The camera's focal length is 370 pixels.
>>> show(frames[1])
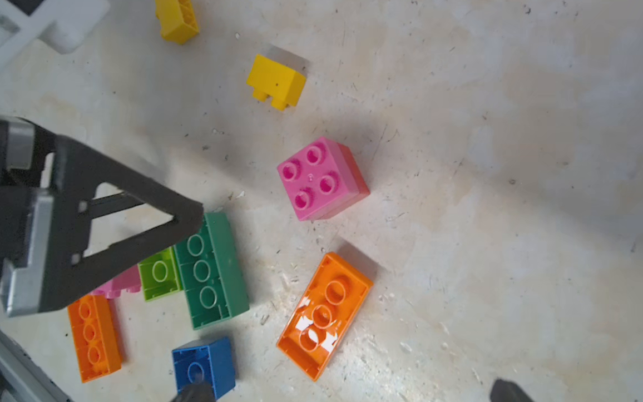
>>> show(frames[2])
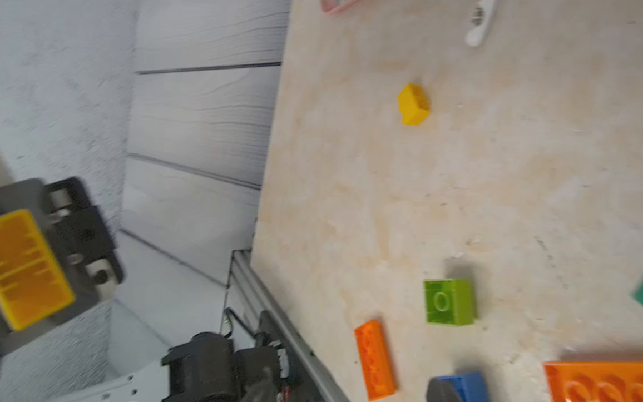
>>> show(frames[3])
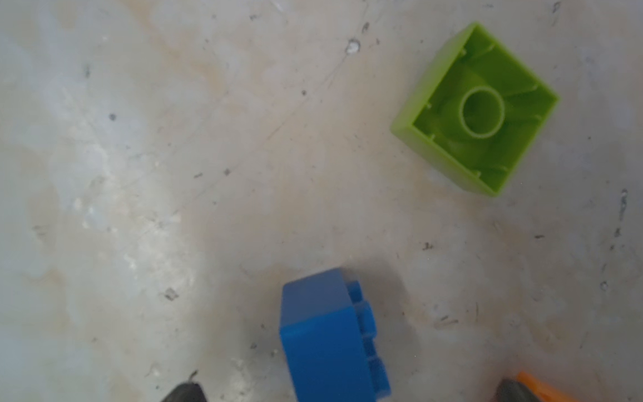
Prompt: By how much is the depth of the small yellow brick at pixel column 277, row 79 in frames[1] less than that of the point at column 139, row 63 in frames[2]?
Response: 41.6 cm

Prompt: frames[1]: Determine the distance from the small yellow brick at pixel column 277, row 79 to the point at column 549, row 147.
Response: around 15.8 cm

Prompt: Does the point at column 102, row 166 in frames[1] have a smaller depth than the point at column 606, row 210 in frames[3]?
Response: no

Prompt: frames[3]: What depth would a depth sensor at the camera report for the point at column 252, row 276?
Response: around 11.9 cm

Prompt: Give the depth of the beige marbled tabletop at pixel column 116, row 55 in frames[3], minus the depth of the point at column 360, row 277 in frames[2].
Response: -30.2 cm

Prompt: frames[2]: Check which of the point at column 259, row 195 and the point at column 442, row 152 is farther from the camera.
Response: the point at column 259, row 195

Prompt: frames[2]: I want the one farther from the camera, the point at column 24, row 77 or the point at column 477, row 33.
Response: the point at column 24, row 77

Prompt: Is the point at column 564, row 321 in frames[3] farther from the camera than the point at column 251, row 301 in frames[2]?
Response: no

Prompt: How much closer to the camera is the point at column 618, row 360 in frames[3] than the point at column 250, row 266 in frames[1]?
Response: 12.4 cm

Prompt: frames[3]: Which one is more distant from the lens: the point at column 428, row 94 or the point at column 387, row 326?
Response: the point at column 387, row 326

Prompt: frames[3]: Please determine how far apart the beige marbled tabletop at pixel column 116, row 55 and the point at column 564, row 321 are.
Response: around 16.4 cm

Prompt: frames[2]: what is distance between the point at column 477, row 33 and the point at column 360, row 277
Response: around 25.1 cm

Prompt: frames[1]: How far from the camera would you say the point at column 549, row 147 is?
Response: around 18.0 cm

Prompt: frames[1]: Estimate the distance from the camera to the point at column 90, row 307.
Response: around 30.1 cm

